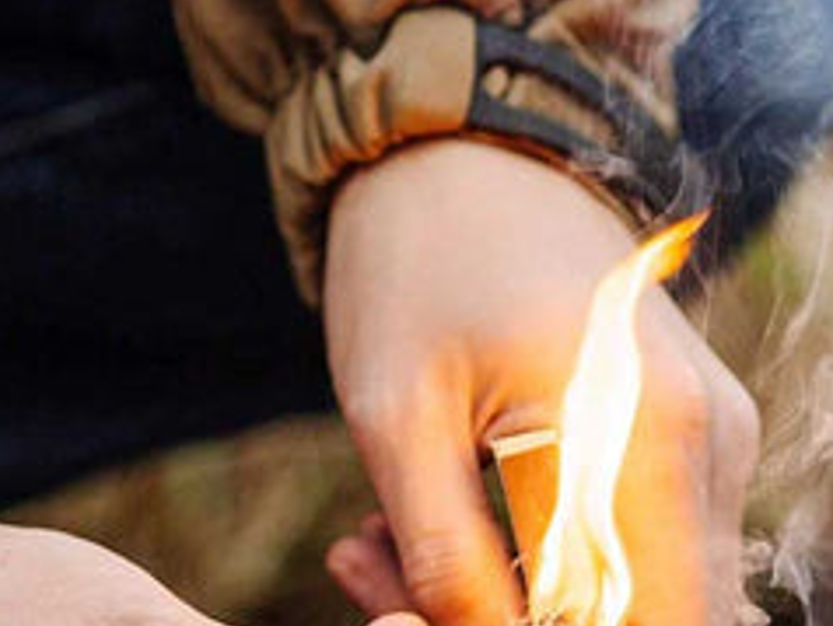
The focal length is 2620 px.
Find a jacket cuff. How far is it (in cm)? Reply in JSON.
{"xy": [463, 103], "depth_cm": 52.8}
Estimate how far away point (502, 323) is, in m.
0.503
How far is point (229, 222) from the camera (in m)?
0.651
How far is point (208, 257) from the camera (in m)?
0.657
